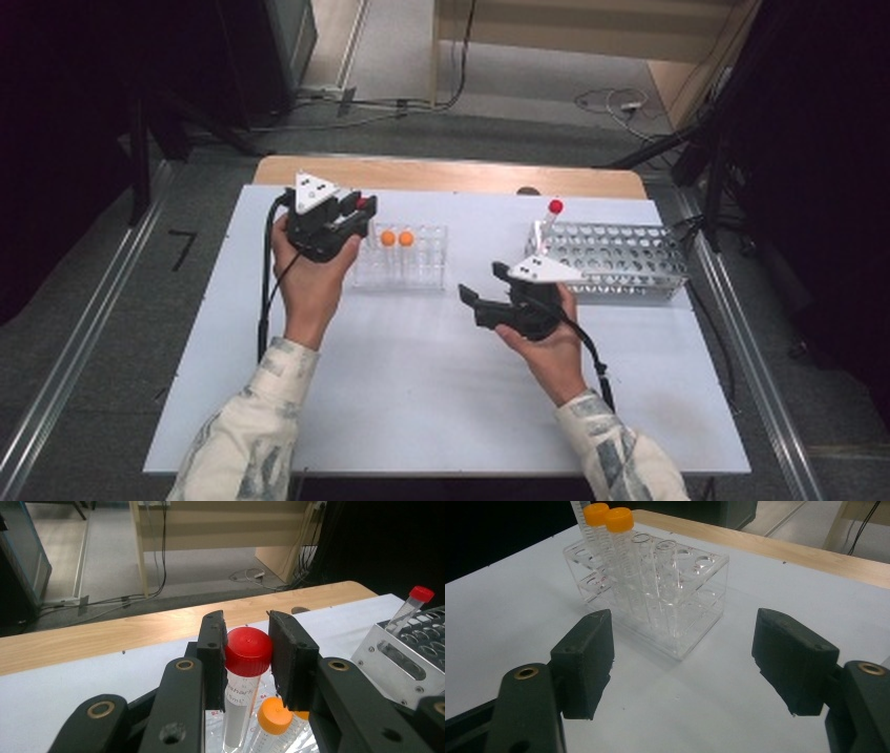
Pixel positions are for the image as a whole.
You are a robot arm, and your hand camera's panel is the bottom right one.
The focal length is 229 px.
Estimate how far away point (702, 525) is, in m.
0.47
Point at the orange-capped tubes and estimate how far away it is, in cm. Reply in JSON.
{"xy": [608, 522], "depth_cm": 16.6}
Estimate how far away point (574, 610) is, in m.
0.28
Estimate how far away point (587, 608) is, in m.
0.28
